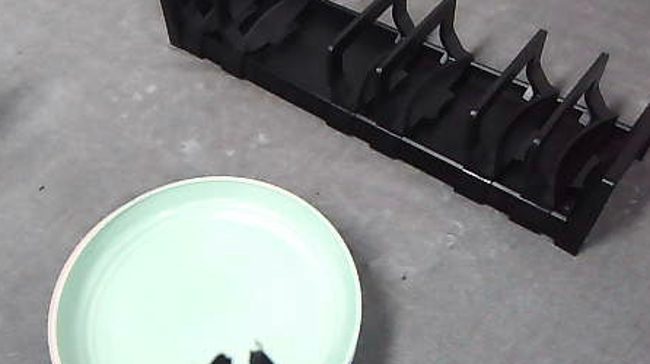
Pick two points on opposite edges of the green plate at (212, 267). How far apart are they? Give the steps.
Physical size ≈ 20.1 cm
Edges: (51, 302), (358, 330)
Size in pixels = √((358 - 51)² + (330 - 302)²) = 308 px
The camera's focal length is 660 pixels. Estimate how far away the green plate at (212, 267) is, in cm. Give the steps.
Depth = focal length × physical size / size in pixels = 660 × 20.1 / 308 = 43.1 cm
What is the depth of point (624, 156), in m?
0.408
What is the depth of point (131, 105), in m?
0.592
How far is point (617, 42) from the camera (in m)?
0.570
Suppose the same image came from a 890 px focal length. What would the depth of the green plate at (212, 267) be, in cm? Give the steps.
Depth = focal length × physical size / size in pixels = 890 × 20.1 / 308 = 58.1 cm
